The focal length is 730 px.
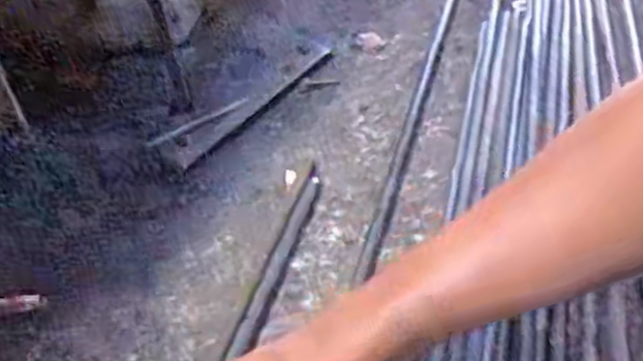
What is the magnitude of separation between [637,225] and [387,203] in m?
0.27

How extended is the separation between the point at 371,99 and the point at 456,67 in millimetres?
95

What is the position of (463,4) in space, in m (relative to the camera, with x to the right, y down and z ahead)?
(0.158, -0.197, 0.817)

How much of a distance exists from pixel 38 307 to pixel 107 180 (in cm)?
12.3

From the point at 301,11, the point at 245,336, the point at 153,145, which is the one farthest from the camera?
the point at 301,11

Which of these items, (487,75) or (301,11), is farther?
(301,11)

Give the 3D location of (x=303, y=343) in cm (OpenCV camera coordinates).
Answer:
(-1.0, 9.2, 41.2)

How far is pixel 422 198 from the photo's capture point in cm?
61.1

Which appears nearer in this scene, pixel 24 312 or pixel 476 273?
pixel 476 273

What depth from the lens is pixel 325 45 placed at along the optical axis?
2.515 ft

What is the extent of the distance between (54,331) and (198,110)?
24.6 centimetres

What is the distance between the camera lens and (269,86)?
711mm

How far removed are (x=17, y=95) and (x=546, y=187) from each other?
0.45m

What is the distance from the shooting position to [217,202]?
2.029ft

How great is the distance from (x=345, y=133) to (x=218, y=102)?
0.410ft

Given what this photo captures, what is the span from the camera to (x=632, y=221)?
36.1 centimetres

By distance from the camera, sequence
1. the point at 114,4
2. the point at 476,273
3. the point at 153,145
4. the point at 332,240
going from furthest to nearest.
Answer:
the point at 114,4 > the point at 153,145 > the point at 332,240 > the point at 476,273

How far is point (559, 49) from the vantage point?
722 mm

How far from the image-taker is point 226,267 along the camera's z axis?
582 millimetres

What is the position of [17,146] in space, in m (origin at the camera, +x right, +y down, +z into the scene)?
(-0.250, -0.028, 0.603)

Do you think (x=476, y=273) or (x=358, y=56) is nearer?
(x=476, y=273)

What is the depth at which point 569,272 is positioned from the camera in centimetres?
37.3

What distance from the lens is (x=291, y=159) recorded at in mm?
656
